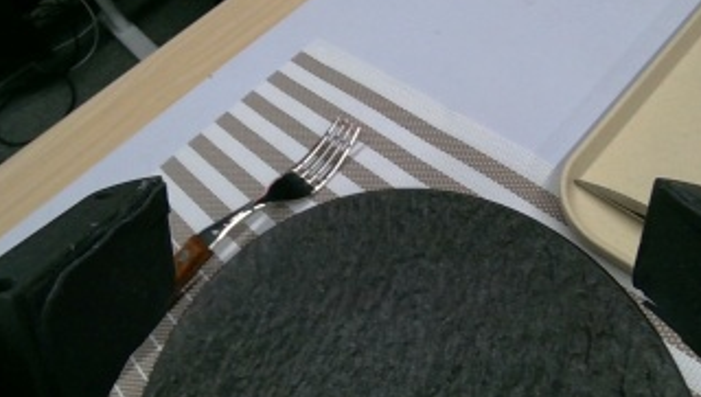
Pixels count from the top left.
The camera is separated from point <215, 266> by 25 cm.
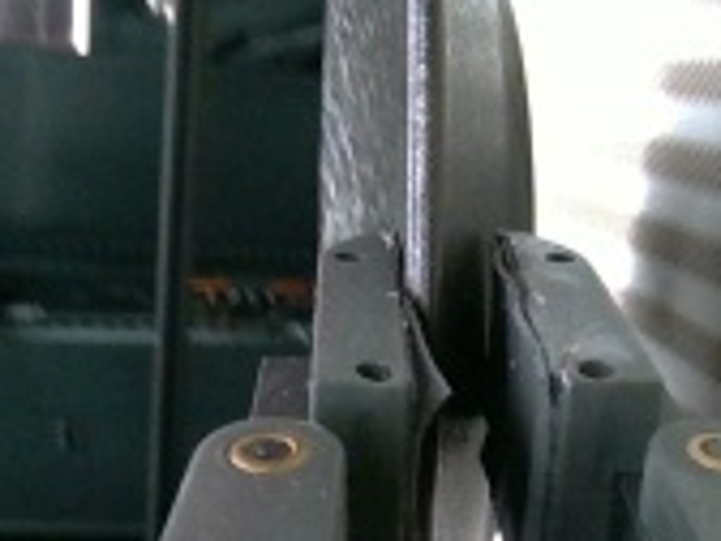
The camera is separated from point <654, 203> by 26 cm.
